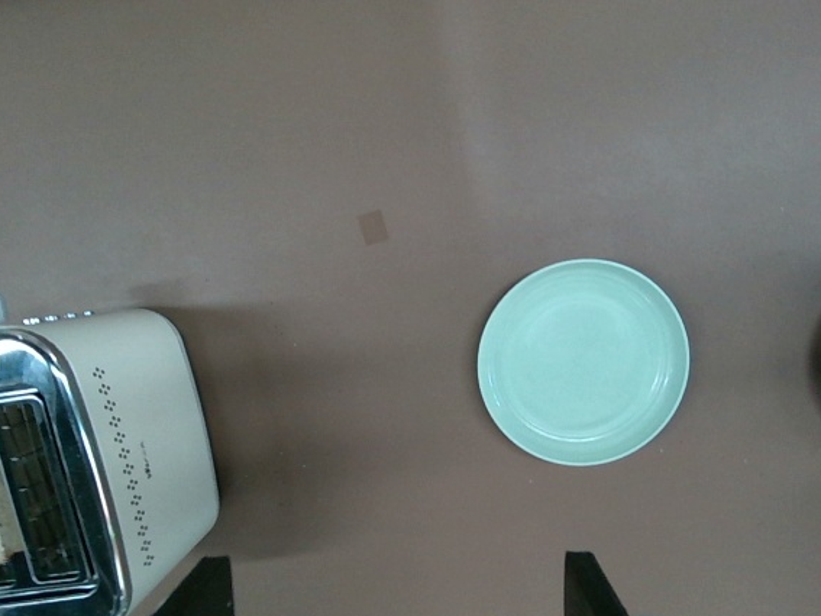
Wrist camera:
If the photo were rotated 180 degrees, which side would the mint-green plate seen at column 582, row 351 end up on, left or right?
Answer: left
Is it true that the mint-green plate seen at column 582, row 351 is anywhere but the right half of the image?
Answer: no
